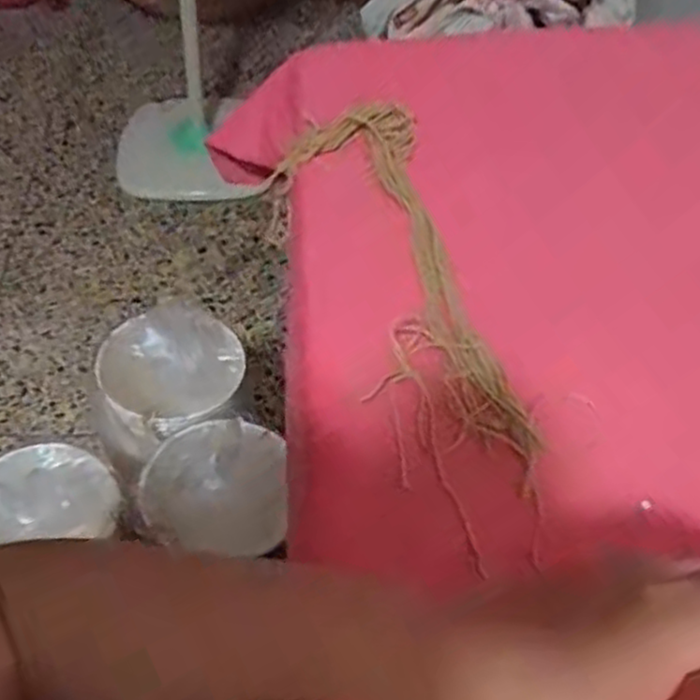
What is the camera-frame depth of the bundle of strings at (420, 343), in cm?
43.8
